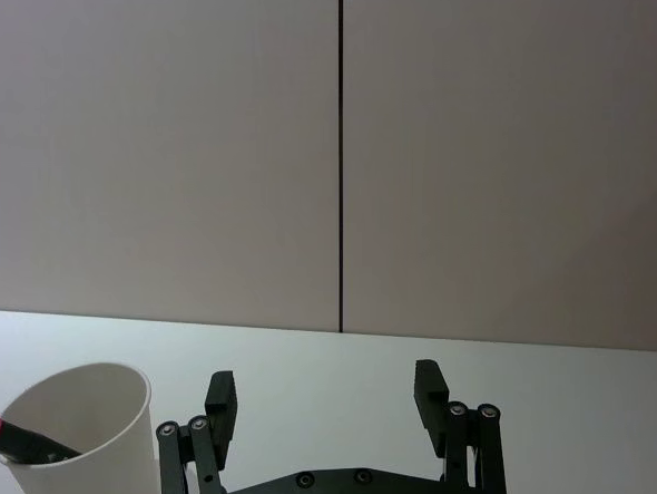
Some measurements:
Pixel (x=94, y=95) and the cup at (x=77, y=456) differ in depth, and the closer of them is the cup at (x=77, y=456).
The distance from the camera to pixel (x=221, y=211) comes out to 489 mm.
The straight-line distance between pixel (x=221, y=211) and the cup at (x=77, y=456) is 288 mm.
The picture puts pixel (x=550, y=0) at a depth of 367 mm.
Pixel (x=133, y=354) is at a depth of 500 mm.
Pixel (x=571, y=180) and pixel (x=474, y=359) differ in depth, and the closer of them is pixel (x=571, y=180).
